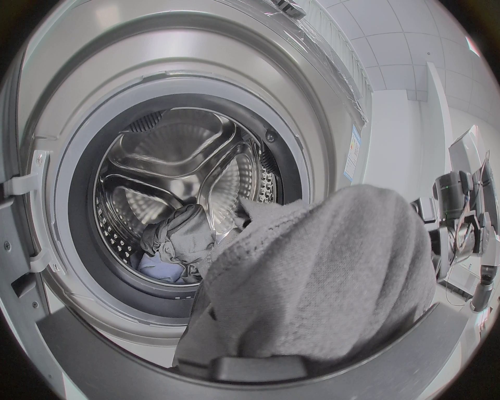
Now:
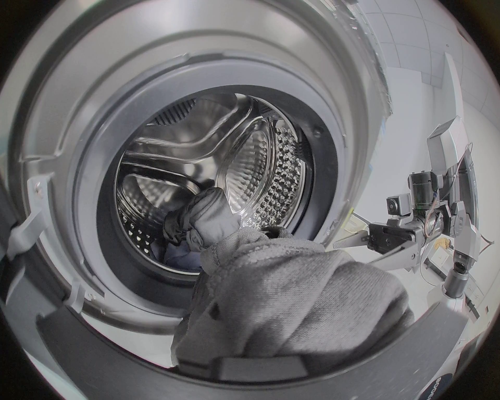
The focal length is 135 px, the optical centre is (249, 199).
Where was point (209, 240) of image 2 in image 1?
[180, 252]
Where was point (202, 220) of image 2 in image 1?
[178, 233]
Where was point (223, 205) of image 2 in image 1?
[202, 221]
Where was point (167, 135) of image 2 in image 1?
[158, 154]
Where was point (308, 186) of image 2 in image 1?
[279, 198]
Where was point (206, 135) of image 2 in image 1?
[192, 154]
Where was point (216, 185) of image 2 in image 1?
[198, 203]
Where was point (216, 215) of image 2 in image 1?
[193, 230]
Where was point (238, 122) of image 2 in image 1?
[222, 144]
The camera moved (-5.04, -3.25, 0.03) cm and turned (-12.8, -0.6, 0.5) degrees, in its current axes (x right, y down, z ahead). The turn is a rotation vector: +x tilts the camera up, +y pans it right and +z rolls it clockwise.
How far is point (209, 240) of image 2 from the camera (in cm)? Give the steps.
Match in image 1: (180, 252)
Lens distortion: too large to triangulate
Estimated depth ~ 26.1 cm
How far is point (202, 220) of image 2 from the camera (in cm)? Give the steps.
Match in image 1: (178, 233)
Lens distortion: too large to triangulate
Estimated depth ~ 29.3 cm
